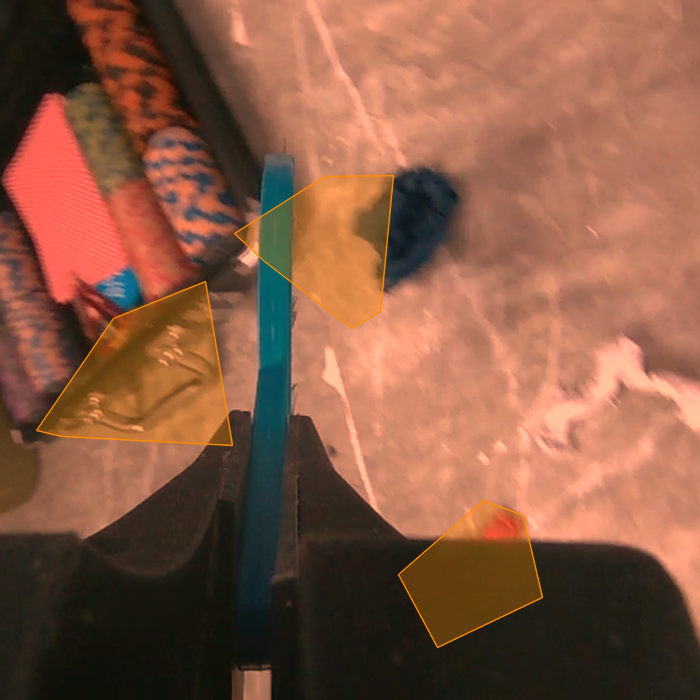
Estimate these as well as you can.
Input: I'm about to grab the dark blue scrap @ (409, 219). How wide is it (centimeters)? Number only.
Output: 5
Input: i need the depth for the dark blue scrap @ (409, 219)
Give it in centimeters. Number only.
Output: 29
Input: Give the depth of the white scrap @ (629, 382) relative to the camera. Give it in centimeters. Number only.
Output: 26
